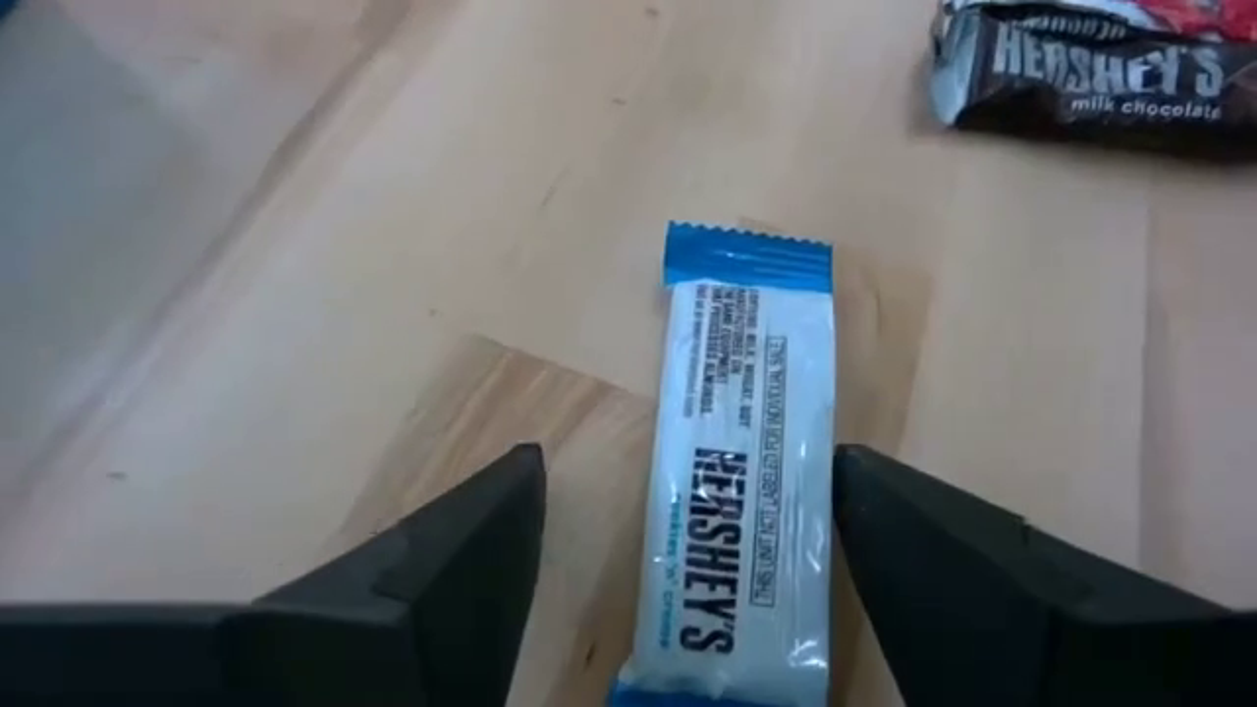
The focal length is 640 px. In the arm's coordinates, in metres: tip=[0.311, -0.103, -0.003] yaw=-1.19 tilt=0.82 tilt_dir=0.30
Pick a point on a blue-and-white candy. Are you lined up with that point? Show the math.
Blue-and-white candy: at (743, 472)
Spot straight below the gripper: (692, 470)
Gap right in the image ≈ 0.008 m
Gap up in the image ≈ -0.002 m
Image right, in the arm's axes = (cos(yaw), sin(yaw)) = (cos(-1.19), sin(-1.19)) = (0.372, -0.928)
Image up, in the arm's axes = (-sin(yaw), cos(yaw)) = (0.928, 0.372)
Move = gap right × image right + gap up × image up = 0.008 × (0.372, -0.928) + (-0.002) × (0.928, 0.372) = (0.001, -0.008) m
Goal = tip + move = (0.311, -0.103) + (0.001, -0.008) = (0.312, -0.111) m
Distance to move = √(0.001² + (-0.008)²) = 0.008 m
Lined up (within 0.02 m)? 0.008 < 0.02, so yes
